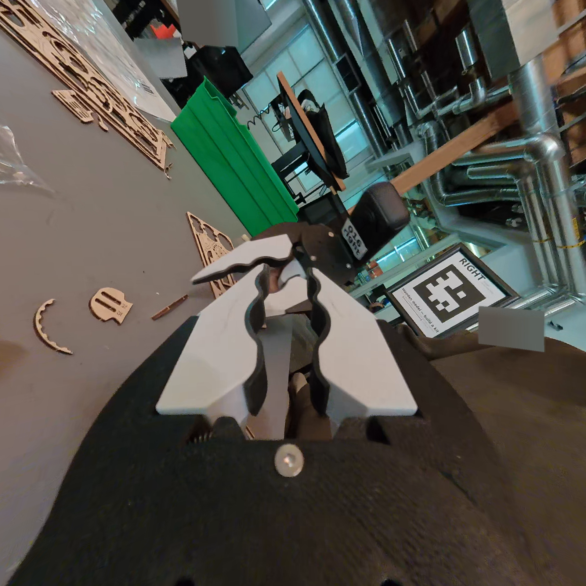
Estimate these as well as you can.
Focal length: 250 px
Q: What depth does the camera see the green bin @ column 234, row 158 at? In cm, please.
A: approximately 45.5 cm
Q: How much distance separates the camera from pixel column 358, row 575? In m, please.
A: approximately 0.037 m
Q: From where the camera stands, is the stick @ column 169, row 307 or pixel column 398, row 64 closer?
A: the stick @ column 169, row 307
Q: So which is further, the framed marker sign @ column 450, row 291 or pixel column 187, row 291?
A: the framed marker sign @ column 450, row 291
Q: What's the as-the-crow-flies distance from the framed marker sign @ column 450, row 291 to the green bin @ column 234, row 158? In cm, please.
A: approximately 77.2 cm
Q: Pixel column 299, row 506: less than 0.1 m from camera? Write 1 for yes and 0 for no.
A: 1
